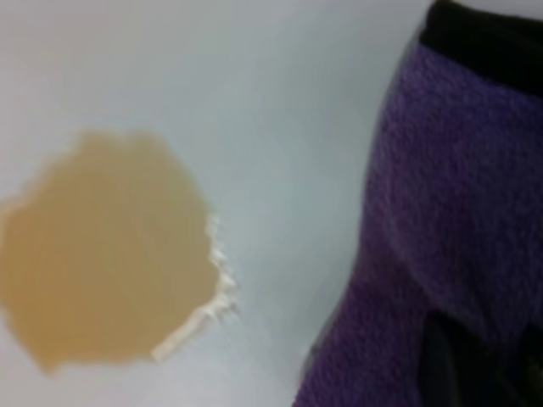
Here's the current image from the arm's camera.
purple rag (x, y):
(458, 220)
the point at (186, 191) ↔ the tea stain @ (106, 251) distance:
1.2 inches
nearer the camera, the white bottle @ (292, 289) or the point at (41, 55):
White bottle not found
